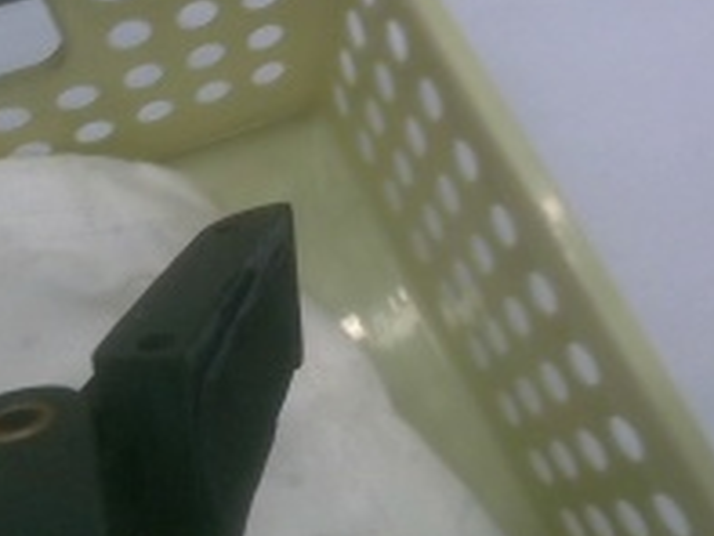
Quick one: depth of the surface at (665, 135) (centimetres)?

Looks like 24.0 centimetres.

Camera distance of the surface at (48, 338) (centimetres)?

Somewhere near 17.1 centimetres.

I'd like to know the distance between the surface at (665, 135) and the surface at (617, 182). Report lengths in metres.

roughly 0.025 metres

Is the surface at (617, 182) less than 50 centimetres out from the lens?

yes

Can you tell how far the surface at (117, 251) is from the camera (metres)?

Roughly 0.179 metres.

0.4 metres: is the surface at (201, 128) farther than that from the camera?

no

